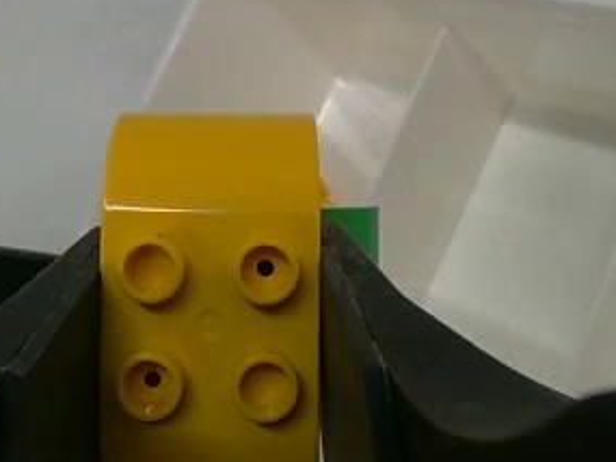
The distance from the camera to pixel (563, 286) is 12 in.
Between pixel (215, 292) and pixel (256, 61), the more distant from the lens is pixel (256, 61).
From the viewpoint of this photo, pixel (171, 104) is 14 in away.
Straight-line distance, pixel (215, 292) to pixel (563, 286): 9 in.
Along the viewing axis, pixel (193, 44) lies beyond pixel (96, 363) by 9 in.
The vector from pixel (171, 104) to pixel (96, 363) has a length of 10 in.
The actual distance between pixel (547, 227) and pixel (193, 44) is close to 6 in.
